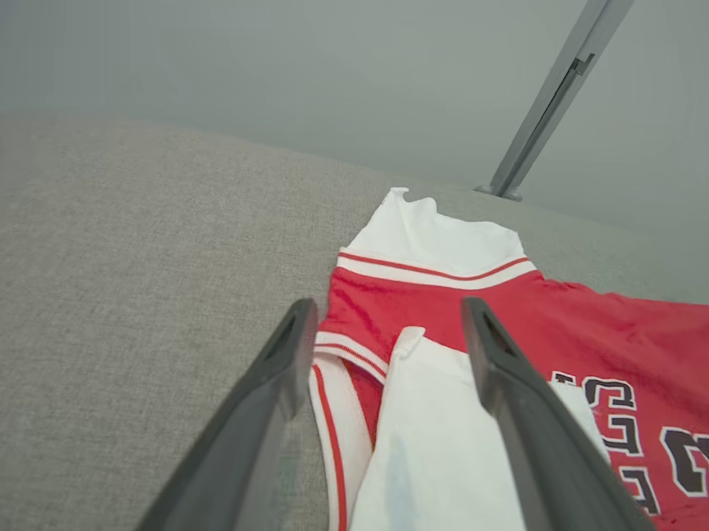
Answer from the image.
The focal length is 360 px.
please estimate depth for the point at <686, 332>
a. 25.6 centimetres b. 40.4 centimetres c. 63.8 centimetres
a. 25.6 centimetres
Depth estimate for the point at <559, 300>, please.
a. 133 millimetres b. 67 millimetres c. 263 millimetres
c. 263 millimetres
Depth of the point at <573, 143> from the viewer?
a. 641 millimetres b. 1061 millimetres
a. 641 millimetres
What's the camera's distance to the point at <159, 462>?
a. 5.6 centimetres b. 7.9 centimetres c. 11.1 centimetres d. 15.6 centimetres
d. 15.6 centimetres
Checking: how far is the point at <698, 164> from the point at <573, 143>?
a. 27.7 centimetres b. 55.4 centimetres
a. 27.7 centimetres
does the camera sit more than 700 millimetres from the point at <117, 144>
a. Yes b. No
b. No
